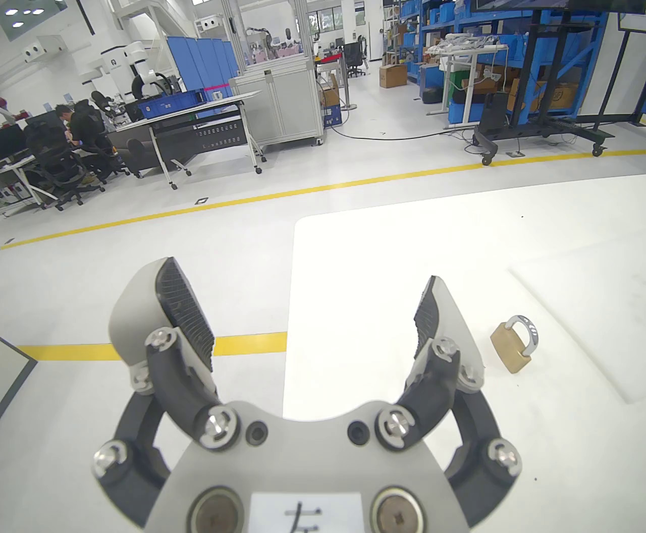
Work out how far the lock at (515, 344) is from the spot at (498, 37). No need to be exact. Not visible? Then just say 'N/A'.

about 366 cm

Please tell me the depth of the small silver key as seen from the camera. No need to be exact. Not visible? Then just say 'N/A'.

N/A

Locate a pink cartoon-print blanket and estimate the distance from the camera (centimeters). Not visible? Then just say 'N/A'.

N/A

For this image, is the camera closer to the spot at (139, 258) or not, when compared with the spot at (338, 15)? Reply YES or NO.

YES

